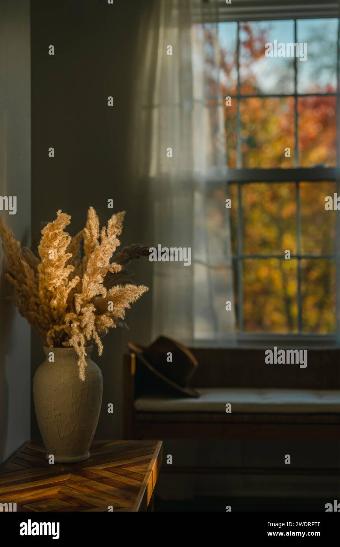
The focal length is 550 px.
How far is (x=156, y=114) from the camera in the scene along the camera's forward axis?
3520 mm

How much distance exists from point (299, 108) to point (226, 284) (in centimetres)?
168

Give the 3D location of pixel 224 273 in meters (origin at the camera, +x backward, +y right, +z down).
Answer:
(-3.49, 0.34, 0.00)

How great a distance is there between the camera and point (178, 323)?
344cm

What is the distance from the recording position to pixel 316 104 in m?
4.00

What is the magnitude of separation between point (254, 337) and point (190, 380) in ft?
1.78

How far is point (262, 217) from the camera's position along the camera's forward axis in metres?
4.88

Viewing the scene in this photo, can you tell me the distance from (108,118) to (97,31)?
1.86 ft

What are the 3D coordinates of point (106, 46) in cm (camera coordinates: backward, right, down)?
(-360, -41, -147)

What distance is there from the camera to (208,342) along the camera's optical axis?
347cm

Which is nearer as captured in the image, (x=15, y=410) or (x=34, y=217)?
(x=15, y=410)

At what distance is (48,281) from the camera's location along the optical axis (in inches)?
64.6

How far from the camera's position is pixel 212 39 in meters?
3.50

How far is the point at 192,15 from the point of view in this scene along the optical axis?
3.48 meters

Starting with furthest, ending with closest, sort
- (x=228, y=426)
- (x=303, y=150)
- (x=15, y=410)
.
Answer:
(x=303, y=150) > (x=228, y=426) > (x=15, y=410)

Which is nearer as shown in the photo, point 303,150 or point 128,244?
point 128,244

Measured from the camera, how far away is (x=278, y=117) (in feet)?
14.0

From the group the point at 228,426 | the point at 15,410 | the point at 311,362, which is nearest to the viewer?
the point at 15,410

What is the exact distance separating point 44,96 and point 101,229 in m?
1.00

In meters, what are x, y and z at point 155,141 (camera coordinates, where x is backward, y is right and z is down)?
(-3.52, -0.09, -0.84)

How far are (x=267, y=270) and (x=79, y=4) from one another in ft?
8.82

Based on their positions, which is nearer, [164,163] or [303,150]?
[164,163]

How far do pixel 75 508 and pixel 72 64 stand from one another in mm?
3016
